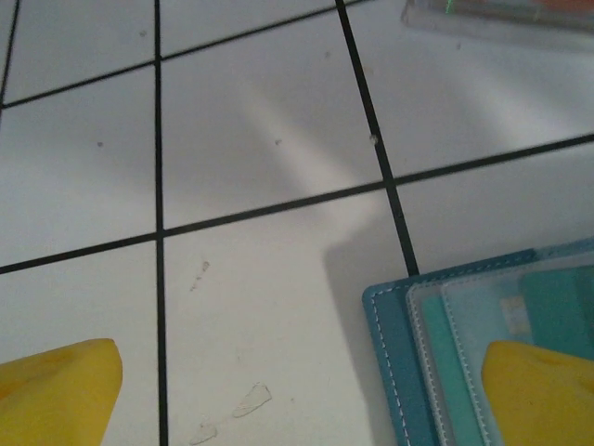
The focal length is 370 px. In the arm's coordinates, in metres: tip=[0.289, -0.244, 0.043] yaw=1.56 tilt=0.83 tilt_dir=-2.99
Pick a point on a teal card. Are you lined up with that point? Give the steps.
Teal card: pixel (562, 307)
Where the gripper would land if it went straight down: (318, 360)
Error right in the picture ≈ 0.078 m
Error up in the picture ≈ 0.015 m
Picture right, in the arm's axes = (cos(yaw), sin(yaw)) = (cos(1.56), sin(1.56)) = (0.011, 1.000)
Picture up, in the arm's axes = (-sin(yaw), cos(yaw)) = (-1.000, 0.011)
Move = error right × picture right + error up × picture up = 0.078 × (0.011, 1.000) + 0.015 × (-1.000, 0.011) = (-0.014, 0.078) m
Target = tip + move = (0.289, -0.244) + (-0.014, 0.078) = (0.275, -0.166) m
Length of the move = √((-0.014)² + 0.078²) = 0.079 m
Lined up (within 0.02 m)? 0.079 ≥ 0.02, so no
